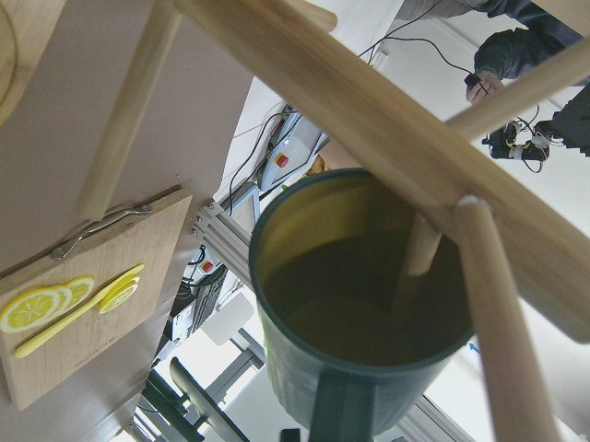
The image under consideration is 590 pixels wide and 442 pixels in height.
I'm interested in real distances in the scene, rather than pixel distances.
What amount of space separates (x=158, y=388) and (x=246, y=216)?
26.75 inches

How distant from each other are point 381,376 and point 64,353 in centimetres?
59.2

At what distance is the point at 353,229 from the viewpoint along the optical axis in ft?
0.525

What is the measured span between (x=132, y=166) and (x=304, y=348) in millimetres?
372

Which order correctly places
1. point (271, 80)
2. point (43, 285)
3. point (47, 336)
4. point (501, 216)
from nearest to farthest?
1. point (501, 216)
2. point (271, 80)
3. point (43, 285)
4. point (47, 336)

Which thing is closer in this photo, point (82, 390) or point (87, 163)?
point (87, 163)

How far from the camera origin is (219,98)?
0.464 m

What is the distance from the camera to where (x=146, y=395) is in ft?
4.362

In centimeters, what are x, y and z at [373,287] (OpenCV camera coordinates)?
(3.2, 2.7, 17.7)

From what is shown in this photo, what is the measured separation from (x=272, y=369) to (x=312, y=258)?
0.047 meters

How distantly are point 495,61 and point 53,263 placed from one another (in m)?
1.205

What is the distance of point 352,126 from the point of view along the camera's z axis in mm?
124

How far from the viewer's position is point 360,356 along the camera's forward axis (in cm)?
16.6

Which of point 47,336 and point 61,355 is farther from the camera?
point 61,355

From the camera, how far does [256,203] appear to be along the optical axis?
1108 millimetres

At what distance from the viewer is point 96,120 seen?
341 millimetres

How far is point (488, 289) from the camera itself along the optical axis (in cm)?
8.9

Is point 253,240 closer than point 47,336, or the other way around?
point 253,240

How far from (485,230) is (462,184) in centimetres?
1.7

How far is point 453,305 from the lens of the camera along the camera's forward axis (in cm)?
14.1

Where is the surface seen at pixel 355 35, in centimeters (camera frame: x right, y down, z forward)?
(13.1, -41.1, 93.6)

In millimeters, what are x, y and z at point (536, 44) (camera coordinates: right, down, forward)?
(659, -489, 1165)

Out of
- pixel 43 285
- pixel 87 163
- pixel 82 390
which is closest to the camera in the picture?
pixel 87 163
